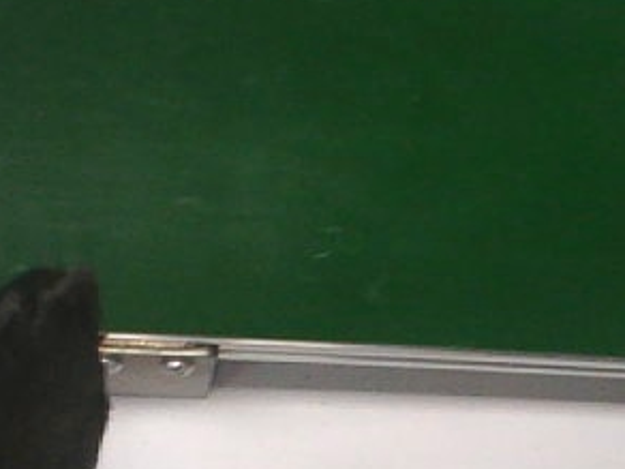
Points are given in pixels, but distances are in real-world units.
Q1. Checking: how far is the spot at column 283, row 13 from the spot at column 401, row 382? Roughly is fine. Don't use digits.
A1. ten centimetres

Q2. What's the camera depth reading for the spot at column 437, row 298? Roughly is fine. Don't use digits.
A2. twenty-five centimetres

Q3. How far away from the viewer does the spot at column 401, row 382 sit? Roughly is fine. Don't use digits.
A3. twenty-eight centimetres

